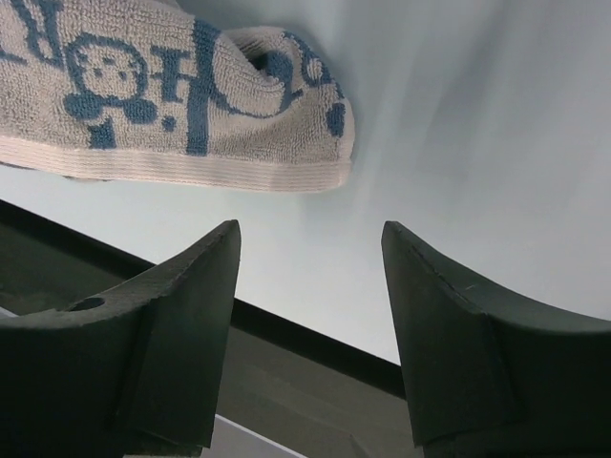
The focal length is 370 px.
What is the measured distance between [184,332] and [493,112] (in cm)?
14.7

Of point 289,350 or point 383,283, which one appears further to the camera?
point 289,350

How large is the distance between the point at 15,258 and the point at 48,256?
41 millimetres

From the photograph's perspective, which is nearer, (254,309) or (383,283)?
(383,283)

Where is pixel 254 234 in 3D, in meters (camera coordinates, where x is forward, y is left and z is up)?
(0.219, 0.032, -0.004)

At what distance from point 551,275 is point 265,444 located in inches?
9.81

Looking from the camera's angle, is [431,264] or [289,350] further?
[289,350]

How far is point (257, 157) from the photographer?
0.178 m

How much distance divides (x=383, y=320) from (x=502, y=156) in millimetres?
109

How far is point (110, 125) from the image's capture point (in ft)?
0.515

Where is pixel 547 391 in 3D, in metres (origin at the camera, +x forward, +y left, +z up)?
(0.049, -0.034, -0.023)

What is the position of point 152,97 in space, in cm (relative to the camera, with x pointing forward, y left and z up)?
(15.1, 6.6, 5.5)

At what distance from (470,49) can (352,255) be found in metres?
0.113

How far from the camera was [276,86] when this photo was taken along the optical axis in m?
0.153

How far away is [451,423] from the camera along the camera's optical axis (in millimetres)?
82

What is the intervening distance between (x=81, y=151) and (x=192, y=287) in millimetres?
109

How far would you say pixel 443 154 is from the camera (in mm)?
165

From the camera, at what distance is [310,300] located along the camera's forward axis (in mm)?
224

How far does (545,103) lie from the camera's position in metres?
0.144

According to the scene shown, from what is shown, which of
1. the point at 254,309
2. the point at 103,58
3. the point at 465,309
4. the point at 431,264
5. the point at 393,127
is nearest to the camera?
the point at 465,309

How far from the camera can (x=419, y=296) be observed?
0.102m

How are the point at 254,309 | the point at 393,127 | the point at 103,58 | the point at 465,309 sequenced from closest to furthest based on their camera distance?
1. the point at 465,309
2. the point at 103,58
3. the point at 393,127
4. the point at 254,309

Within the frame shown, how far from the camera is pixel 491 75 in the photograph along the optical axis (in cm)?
14.7
